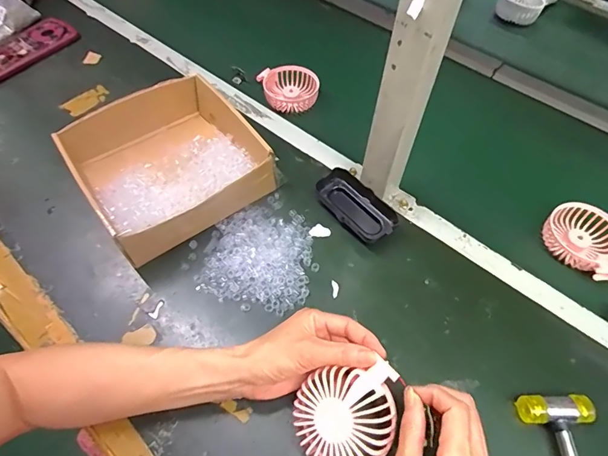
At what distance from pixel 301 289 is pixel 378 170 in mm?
173

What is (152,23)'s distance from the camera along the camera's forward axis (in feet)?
2.997

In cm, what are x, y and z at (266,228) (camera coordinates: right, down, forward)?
(-4.5, 0.0, 48.8)

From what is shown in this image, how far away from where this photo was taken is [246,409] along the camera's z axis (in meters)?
0.394

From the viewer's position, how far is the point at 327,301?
45.6cm

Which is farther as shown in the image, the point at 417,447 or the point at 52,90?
the point at 52,90

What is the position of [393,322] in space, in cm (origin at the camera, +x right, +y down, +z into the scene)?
(9.7, 10.3, 44.2)

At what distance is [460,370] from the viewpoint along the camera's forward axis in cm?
41.1

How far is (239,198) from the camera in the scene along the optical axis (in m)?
0.490

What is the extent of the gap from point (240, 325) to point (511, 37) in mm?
789

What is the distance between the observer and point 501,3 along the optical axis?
2.703ft

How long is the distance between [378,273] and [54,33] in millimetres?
687

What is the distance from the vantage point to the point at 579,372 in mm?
410

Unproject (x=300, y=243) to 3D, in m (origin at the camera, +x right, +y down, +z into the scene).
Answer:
(-0.005, 0.018, 0.482)

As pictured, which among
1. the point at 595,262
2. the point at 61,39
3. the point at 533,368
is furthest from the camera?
the point at 61,39

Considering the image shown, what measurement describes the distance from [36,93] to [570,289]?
80.9 centimetres

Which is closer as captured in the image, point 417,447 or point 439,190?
point 417,447

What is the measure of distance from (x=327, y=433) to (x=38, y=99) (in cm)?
63.8

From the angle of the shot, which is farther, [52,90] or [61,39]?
[61,39]

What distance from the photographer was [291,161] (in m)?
0.568

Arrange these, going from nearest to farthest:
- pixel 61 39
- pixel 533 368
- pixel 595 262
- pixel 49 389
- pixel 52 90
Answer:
pixel 49 389 < pixel 533 368 < pixel 595 262 < pixel 52 90 < pixel 61 39

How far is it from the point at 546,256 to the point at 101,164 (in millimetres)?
604

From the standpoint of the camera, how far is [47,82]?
654 millimetres
